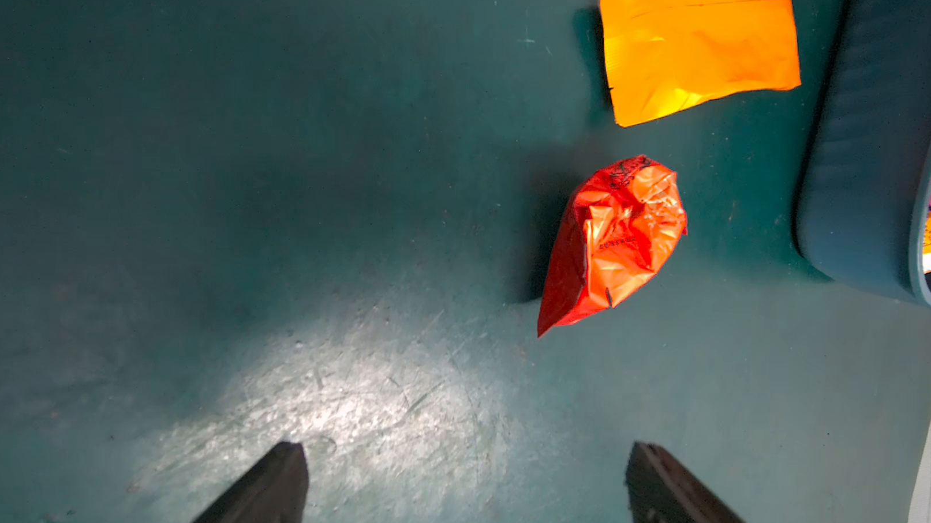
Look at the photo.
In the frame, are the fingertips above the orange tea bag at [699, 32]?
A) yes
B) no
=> B
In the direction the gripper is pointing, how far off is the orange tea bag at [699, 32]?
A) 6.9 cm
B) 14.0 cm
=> B
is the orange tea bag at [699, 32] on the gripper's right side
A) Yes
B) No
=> A
